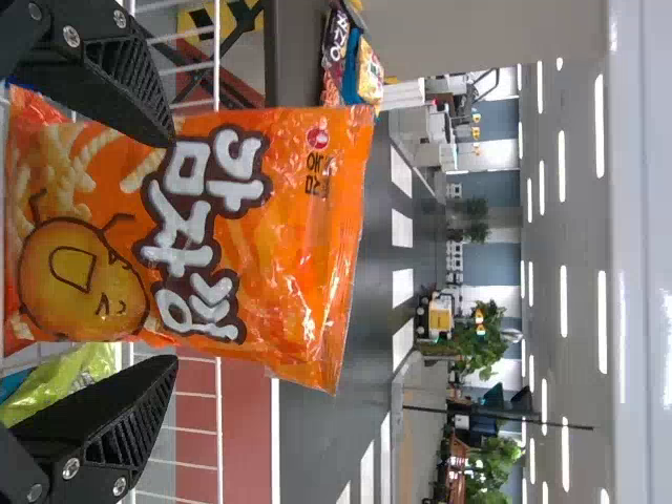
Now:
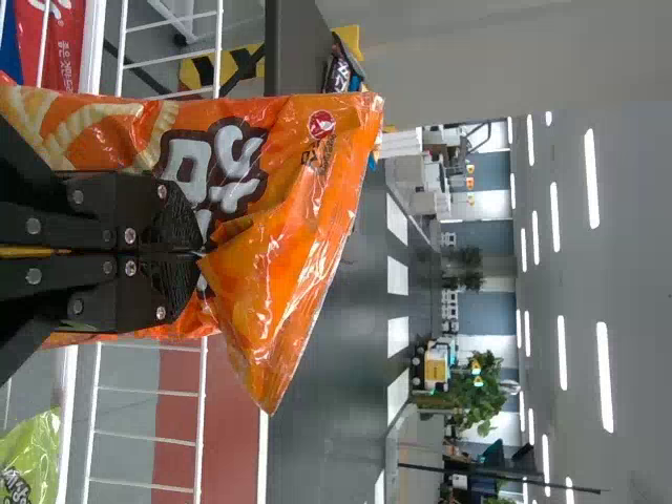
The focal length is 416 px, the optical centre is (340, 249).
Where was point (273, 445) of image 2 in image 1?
[284, 389]
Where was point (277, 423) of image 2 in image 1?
hidden
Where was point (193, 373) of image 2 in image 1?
hidden
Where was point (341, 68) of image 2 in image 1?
[340, 21]
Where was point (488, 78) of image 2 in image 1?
[491, 26]
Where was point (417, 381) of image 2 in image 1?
[421, 330]
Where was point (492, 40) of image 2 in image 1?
out of view
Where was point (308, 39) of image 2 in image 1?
out of view
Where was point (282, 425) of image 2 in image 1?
hidden
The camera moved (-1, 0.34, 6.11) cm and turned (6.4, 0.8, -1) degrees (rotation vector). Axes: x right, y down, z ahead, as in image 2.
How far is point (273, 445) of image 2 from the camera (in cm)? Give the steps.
Same point in image 1: (284, 389)
Lens distortion: small
Corrected for the turn = (284, 389) rotated by (-6.4, -0.8, 1) degrees = (272, 442)
Parallax in y = 442 - 445 = -3 px, too small to triangulate
Depth ≈ 256.8 cm
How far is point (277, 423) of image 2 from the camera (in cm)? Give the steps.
Same point in image 1: hidden, so can't triangulate
Depth ≈ 263.8 cm
